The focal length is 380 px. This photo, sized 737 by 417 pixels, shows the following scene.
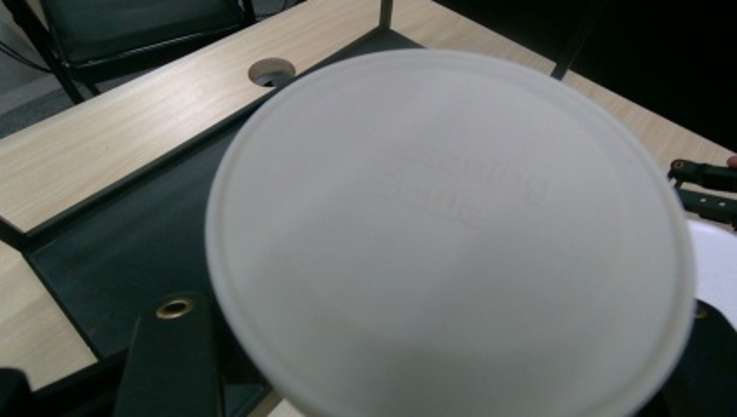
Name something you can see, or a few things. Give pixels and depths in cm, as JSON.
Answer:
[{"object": "tray", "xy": [113, 261], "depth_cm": 26.3}]

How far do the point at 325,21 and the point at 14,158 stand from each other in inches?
13.39

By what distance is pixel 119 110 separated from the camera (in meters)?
0.352

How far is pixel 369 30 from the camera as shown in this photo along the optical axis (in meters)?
0.454

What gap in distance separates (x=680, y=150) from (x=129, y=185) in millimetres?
513

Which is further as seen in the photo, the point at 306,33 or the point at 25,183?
the point at 306,33

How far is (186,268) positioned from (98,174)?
0.417 feet

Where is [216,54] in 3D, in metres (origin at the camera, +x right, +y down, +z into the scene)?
(-0.166, -0.168, 0.410)

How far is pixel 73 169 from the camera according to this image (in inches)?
12.23

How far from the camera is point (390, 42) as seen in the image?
1.440 feet

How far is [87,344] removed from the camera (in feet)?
0.766

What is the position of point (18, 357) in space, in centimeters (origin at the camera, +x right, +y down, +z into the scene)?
(-21.4, 9.1, 22.9)

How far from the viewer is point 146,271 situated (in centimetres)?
26.1

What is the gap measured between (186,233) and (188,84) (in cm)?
18.1

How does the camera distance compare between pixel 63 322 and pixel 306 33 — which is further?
pixel 306 33

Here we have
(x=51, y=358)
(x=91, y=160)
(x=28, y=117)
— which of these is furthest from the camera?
(x=28, y=117)

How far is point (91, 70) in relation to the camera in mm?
756

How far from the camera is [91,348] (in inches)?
9.12
